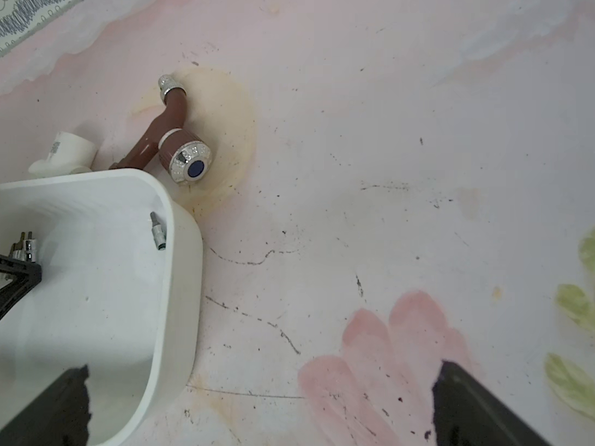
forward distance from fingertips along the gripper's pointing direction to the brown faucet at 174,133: 219 millimetres
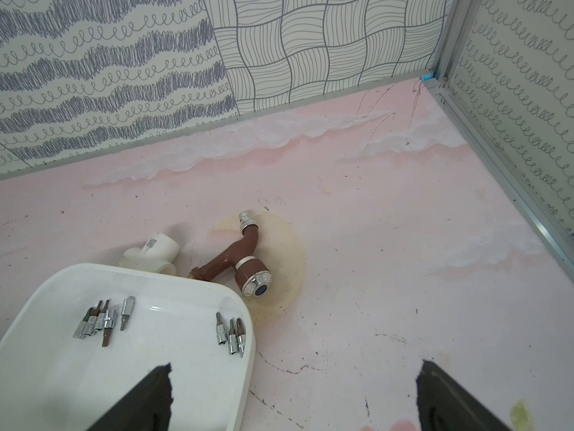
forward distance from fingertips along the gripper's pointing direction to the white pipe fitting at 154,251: 205 millimetres
